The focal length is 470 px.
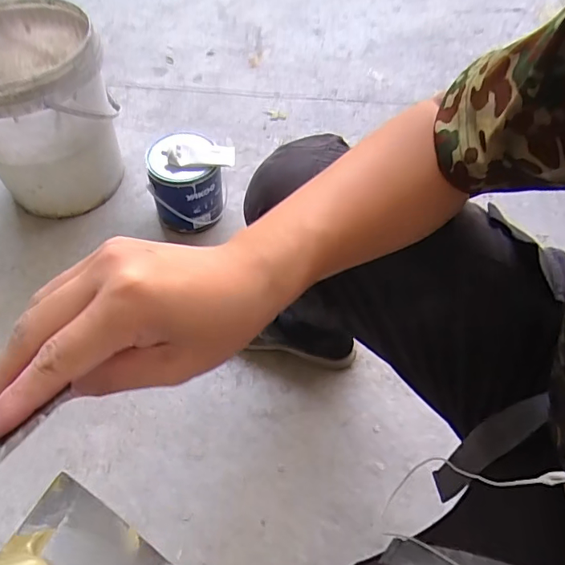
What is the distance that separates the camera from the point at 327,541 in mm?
715

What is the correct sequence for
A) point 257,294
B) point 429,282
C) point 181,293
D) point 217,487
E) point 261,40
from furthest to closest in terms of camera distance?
point 261,40 > point 217,487 > point 429,282 > point 257,294 > point 181,293

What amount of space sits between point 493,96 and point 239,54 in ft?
4.15

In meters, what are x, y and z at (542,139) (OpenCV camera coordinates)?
(0.162, -0.091, 0.306)

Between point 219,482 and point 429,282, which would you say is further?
point 219,482

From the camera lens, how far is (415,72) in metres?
1.36

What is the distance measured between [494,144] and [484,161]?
13 mm

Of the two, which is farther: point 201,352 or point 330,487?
point 330,487

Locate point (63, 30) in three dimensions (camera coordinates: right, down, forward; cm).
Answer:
(-44.8, -51.6, 89.3)

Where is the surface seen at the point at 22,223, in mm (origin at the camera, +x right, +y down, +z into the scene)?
(-574, -130, 978)

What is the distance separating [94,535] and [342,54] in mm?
1489

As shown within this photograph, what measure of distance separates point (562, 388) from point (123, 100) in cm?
120.6

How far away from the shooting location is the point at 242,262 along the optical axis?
0.837 feet

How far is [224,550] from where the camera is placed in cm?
68.3

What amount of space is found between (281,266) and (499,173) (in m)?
0.19

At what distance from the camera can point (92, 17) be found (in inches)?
60.42

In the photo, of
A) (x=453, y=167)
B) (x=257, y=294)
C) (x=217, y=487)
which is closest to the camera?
(x=257, y=294)

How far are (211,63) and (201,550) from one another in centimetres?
131.0

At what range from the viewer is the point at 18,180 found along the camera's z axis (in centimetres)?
91.0

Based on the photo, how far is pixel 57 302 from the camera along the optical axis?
0.682 ft

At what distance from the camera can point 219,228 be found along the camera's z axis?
1014 mm

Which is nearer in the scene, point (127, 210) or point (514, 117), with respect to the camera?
point (514, 117)

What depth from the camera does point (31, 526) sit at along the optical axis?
8.41 inches
